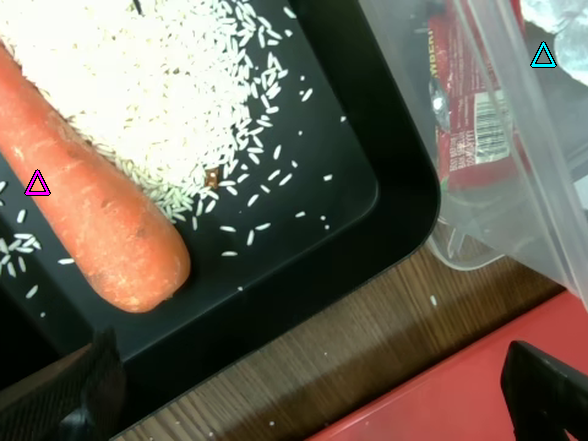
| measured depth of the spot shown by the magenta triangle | 14.3 cm. |
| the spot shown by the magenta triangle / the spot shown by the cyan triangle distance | 22.0 cm. |
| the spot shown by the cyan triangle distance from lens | 18.0 cm. |
